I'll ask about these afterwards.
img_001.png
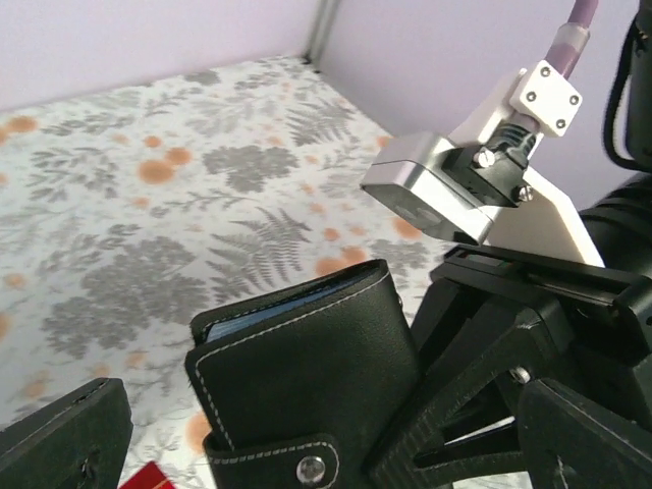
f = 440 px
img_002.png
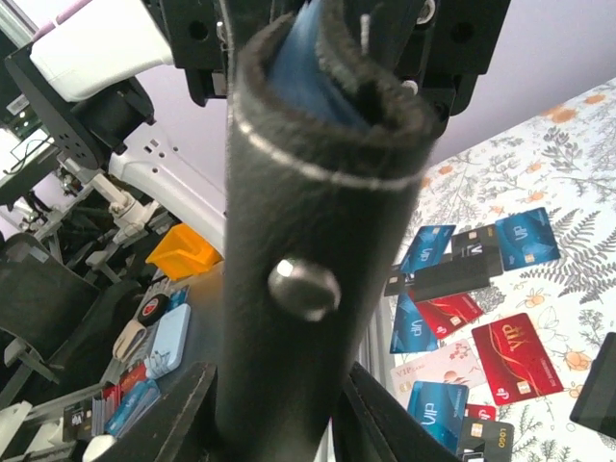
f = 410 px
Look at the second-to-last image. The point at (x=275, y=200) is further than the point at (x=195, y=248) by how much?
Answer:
8.4 cm
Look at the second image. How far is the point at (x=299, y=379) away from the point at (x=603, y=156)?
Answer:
57.0 cm
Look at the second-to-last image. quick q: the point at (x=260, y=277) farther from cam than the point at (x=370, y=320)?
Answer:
yes
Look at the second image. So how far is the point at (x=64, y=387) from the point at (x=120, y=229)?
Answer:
87.7 cm
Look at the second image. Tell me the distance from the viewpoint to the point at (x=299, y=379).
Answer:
6.1 cm
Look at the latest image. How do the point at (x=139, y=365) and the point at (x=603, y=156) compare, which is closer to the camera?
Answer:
the point at (x=603, y=156)
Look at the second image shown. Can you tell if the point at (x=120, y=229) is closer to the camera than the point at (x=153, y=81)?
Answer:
no
